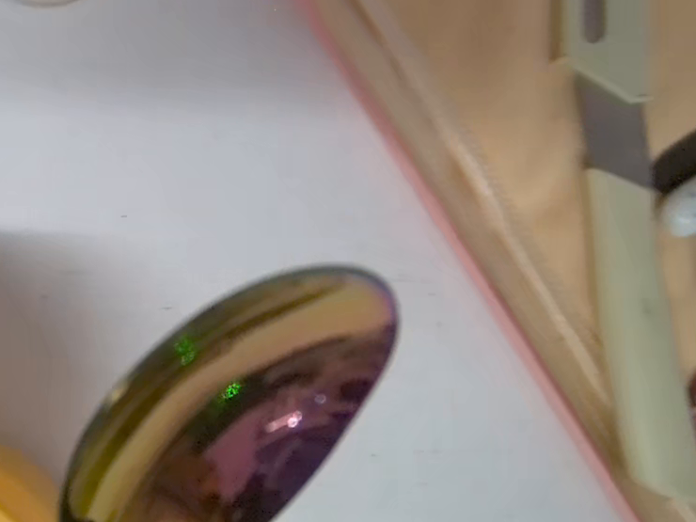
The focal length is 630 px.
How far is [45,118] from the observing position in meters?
0.192

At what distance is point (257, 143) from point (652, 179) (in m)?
0.127

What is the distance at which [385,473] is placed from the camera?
0.754 feet

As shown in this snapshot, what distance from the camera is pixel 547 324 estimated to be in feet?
0.796

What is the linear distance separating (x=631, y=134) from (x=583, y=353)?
0.067m

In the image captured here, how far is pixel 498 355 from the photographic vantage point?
0.240 m

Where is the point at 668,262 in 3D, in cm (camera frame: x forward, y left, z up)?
(24.6, -9.7, -0.1)

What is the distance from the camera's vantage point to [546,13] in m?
0.230

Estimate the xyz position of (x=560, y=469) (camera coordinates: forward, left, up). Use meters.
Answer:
(0.248, -0.068, -0.068)

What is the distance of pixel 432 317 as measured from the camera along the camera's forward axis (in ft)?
0.762

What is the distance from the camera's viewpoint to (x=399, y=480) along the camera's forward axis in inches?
9.11

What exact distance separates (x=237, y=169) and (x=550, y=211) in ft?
0.336

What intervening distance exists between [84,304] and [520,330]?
14.7 cm

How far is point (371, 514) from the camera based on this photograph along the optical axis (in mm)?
229

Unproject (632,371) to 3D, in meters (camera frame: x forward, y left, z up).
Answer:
(0.238, -0.085, -0.034)

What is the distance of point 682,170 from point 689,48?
0.117ft

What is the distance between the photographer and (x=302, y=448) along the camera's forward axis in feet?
0.289

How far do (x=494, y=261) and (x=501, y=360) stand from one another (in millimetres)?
32
